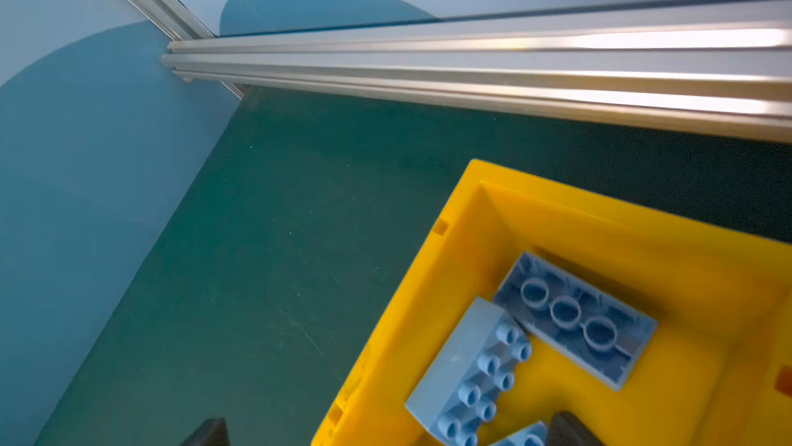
Measured end to end, the studded blue brick at <471, 373> is approximately 2.4 inches.
Width-wise, the studded blue brick at <471, 373> comes in at 1.5 inches.
Of the studded blue brick at <471, 373> and the yellow bin at <747, 299>, the more distant from the viewpoint is the studded blue brick.
